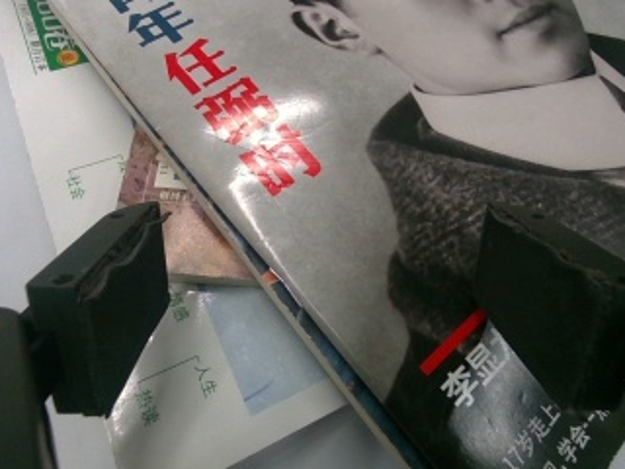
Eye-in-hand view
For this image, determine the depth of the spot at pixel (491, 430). Close to 8.8 cm.
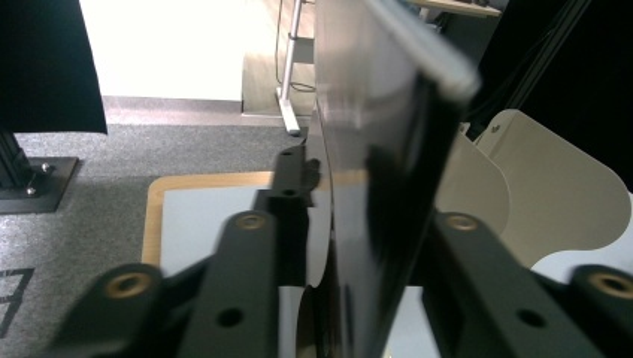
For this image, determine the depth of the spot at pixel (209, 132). Close to 162.9 cm.
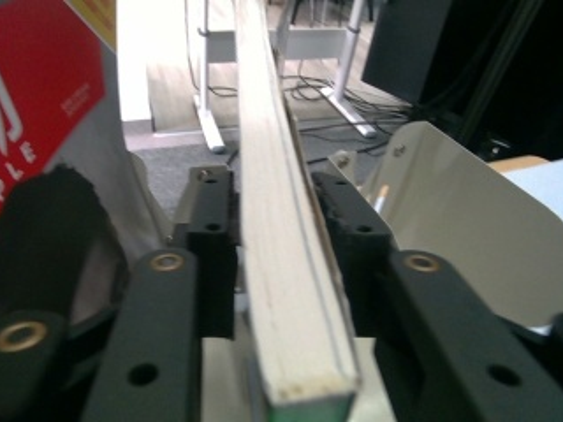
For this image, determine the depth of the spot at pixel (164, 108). Close to 193.0 cm.
